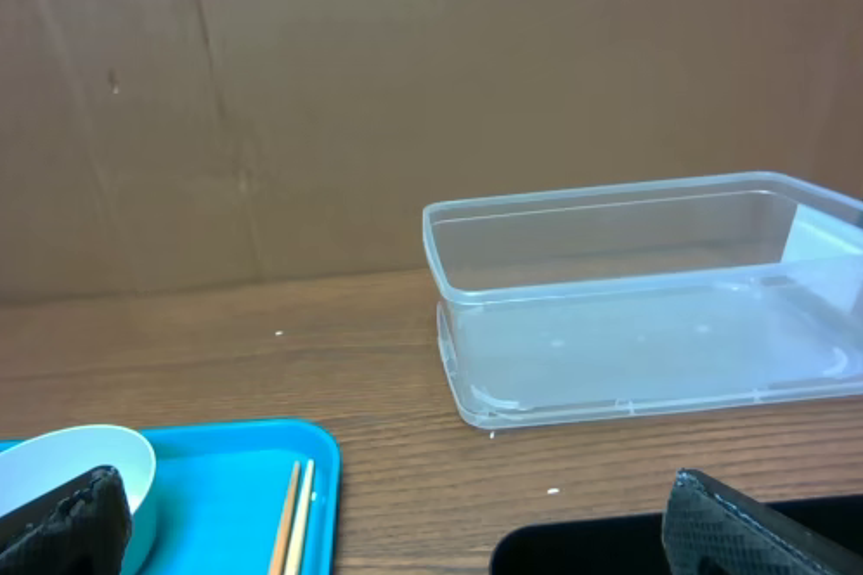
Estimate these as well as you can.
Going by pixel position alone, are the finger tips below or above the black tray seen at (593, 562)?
Above.
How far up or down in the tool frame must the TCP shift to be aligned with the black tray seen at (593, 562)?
15.0 centimeters down.
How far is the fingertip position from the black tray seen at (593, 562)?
Approximately 20.9 centimeters.
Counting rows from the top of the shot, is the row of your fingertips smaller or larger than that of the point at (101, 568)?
Smaller.
